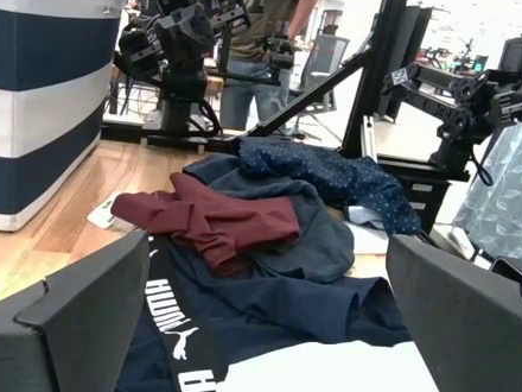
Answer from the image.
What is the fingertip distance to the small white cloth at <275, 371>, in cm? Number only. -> 19.2
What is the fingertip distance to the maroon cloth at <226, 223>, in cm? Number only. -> 33.3
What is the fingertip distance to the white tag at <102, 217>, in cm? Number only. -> 43.2
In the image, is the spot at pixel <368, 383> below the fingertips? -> yes
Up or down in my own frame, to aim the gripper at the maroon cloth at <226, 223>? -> down
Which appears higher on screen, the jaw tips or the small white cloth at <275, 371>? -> the jaw tips
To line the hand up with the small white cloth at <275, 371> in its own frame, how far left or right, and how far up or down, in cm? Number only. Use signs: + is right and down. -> [1.8, 15.5]
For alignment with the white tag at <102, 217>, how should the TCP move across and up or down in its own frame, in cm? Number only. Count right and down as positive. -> [-18.5, 14.8]
